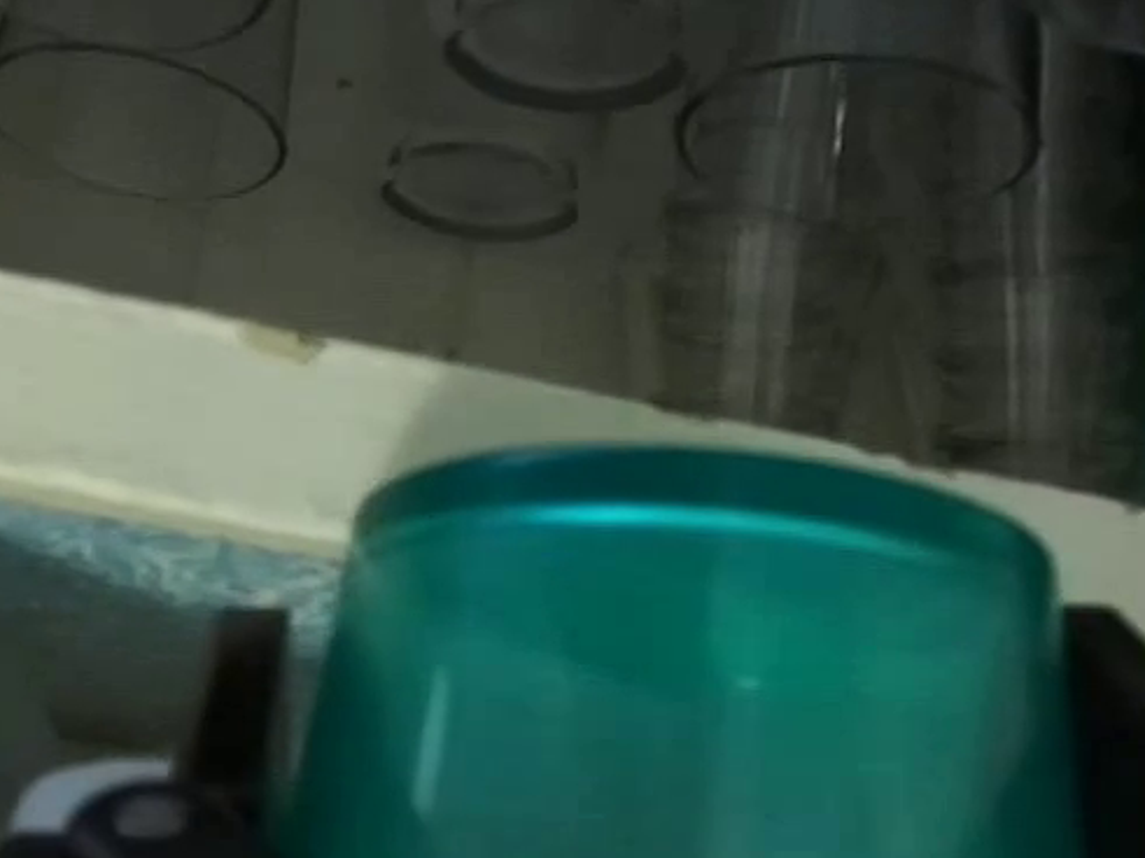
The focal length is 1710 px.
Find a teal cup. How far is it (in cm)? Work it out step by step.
Position in the image: (689, 777)
Endpoints: (301, 762), (1071, 762)
Size in pixels = 1071 - 301 = 770 px
Actual size: about 6.4 cm
Depth = focal length * actual size / size in pixels = 1710 * 6.4 / 770 = 14.2 cm
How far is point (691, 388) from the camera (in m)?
0.484
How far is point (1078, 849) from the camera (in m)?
0.144
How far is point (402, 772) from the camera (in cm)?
13.7
